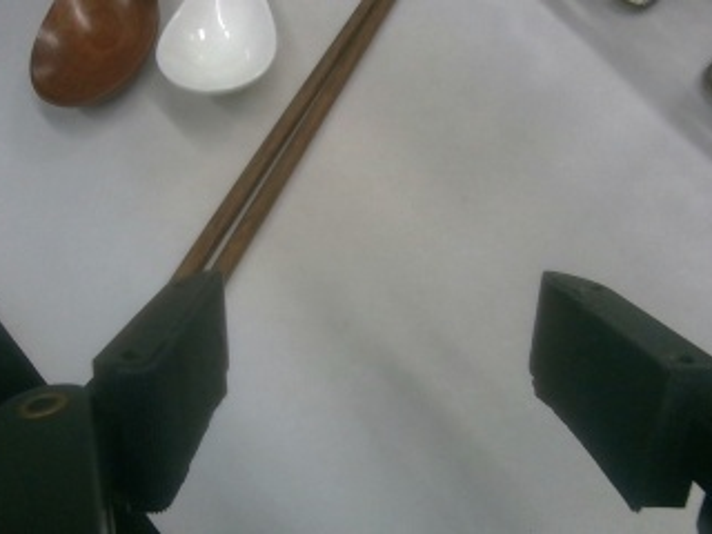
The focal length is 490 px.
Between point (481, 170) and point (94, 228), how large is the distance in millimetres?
145

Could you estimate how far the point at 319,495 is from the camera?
15.9 centimetres

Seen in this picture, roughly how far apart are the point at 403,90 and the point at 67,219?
5.34 inches

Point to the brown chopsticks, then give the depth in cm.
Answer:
(281, 167), 17.9 cm

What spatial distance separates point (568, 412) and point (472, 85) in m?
0.14

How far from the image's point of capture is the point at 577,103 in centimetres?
19.5

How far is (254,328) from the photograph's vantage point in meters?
0.17

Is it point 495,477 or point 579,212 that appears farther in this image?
point 579,212

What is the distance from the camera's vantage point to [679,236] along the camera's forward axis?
0.19 meters

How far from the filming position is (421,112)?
0.19 meters

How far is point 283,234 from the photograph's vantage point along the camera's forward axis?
0.18m

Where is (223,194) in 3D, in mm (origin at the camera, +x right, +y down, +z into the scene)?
(-49, -27, 177)

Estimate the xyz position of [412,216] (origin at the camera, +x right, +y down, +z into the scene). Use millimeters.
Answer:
(21, -19, 180)

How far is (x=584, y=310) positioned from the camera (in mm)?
84

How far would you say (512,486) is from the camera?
0.536ft
